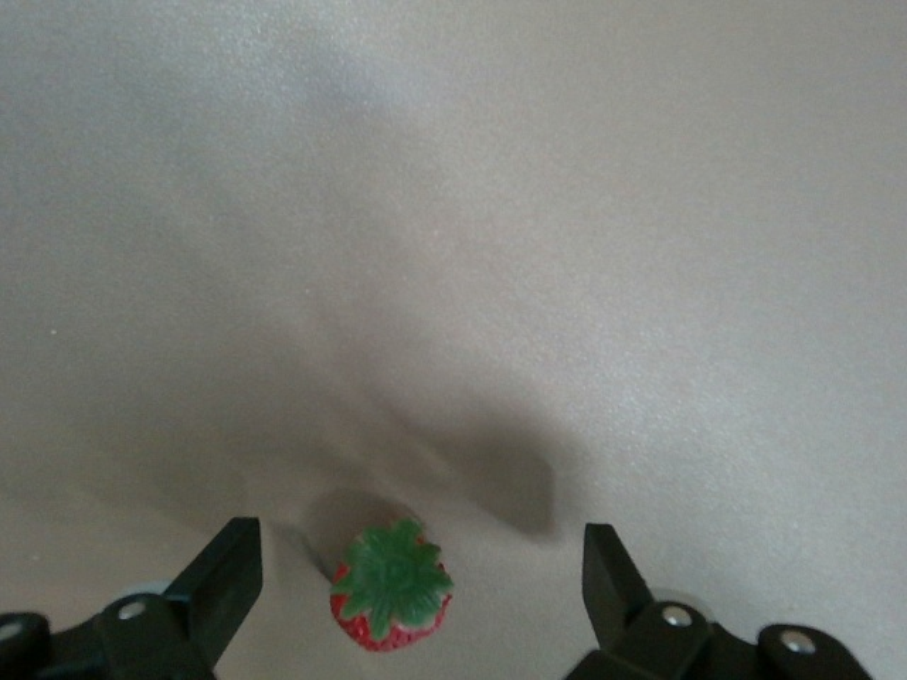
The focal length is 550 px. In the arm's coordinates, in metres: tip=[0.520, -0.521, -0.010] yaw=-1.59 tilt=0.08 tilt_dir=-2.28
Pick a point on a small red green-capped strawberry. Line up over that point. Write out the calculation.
Small red green-capped strawberry: at (391, 587)
Going straight down, the gripper lands at: (423, 553)
Offset right in the picture ≈ -0.008 m
Offset up in the picture ≈ 0.003 m
Picture right, in the arm's axes = (cos(yaw), sin(yaw)) = (cos(-1.59), sin(-1.59)) = (-0.019, -1.000)
Picture up, in the arm's axes = (-sin(yaw), cos(yaw)) = (1.000, -0.019)
Move = offset right · picture right + offset up · picture up = -0.008 · (-0.019, -1.000) + 0.003 · (1.000, -0.019) = (0.003, 0.008) m
Target = tip + move = (0.520, -0.521) + (0.003, 0.008) = (0.523, -0.513) m
Distance to move = √(0.003² + 0.008²) = 0.009 m
Already lined up (within 0.02 m)? 0.009 < 0.02, so yes
